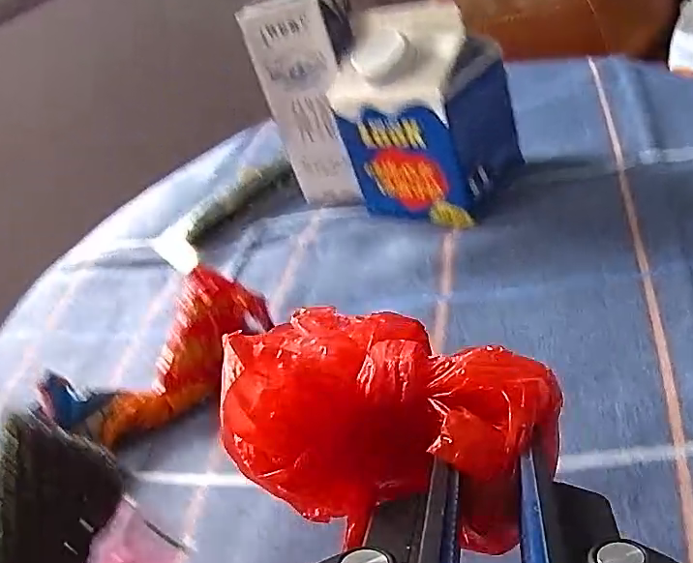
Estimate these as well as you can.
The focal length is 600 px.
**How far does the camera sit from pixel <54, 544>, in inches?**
approximately 6.0 inches

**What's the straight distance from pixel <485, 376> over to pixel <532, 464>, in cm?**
approximately 2.3 centimeters

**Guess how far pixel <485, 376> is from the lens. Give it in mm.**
approximately 116 millimeters

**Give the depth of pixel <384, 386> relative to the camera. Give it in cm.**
approximately 11.7 centimeters

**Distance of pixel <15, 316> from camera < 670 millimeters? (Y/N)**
Y

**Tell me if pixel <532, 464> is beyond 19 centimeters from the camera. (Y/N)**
N

